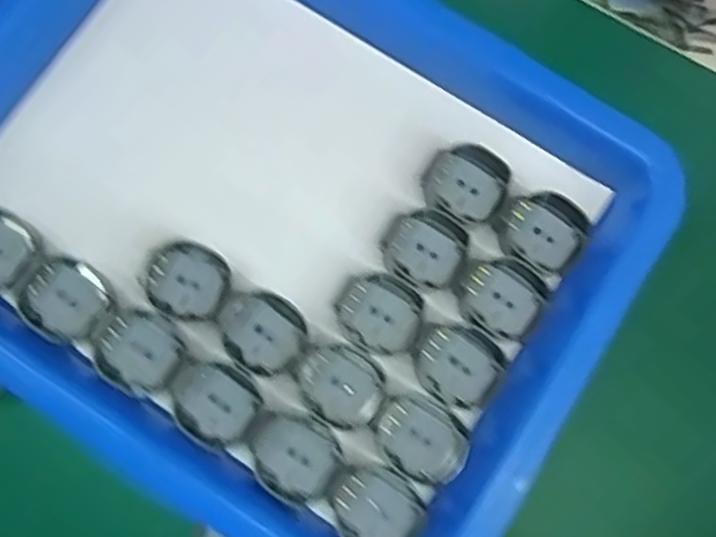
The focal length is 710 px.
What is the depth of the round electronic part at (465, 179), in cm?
23.7
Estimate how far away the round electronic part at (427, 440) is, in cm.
22.1
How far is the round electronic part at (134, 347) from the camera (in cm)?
22.2
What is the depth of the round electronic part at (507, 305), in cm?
23.0
